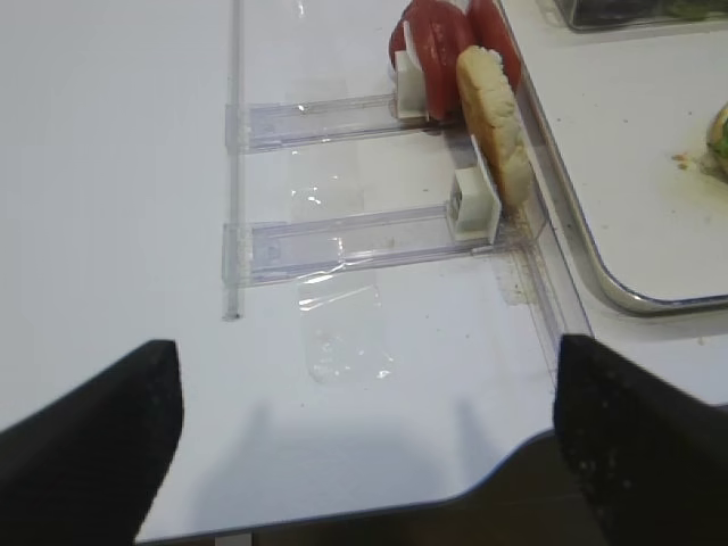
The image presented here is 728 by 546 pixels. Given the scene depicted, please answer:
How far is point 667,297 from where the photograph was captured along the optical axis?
11.66 inches

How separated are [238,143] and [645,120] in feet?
0.875

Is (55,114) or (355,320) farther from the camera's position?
(55,114)

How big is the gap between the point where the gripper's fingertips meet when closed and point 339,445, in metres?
0.158

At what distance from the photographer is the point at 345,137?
1.219 ft

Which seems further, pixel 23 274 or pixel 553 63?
pixel 553 63

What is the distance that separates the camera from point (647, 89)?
1.243ft

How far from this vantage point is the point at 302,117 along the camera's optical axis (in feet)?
1.257

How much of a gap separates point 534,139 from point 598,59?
0.092 m

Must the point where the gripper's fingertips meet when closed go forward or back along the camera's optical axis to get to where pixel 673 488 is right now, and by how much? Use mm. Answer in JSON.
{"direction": "back", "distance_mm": 42}

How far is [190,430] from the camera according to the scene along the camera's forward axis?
0.888ft

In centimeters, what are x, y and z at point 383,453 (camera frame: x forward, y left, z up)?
(26.1, -0.9, -9.7)

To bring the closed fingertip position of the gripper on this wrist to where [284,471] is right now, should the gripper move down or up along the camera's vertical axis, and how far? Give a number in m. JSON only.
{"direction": "down", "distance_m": 0.076}

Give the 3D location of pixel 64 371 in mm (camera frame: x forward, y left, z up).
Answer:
(290, 155, -64)

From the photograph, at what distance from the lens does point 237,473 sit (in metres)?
0.259

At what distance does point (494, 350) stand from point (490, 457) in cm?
5.3

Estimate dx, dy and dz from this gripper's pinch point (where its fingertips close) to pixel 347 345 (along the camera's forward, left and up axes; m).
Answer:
(0.170, 0.010, -0.024)

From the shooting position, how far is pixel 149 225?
1.109ft

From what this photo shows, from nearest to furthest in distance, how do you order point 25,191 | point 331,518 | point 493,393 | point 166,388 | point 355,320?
point 166,388 → point 331,518 → point 493,393 → point 355,320 → point 25,191

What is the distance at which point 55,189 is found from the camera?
1.172 feet

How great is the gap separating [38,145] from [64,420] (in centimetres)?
35.8

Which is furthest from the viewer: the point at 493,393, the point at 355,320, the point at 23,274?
the point at 23,274

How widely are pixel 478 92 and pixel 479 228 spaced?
74 millimetres

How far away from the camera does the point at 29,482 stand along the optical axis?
6.9 centimetres

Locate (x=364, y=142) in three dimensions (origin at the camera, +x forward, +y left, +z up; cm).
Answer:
(36.8, 0.1, 6.9)

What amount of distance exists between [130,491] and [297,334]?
0.651ft

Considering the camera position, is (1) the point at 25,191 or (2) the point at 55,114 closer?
(1) the point at 25,191
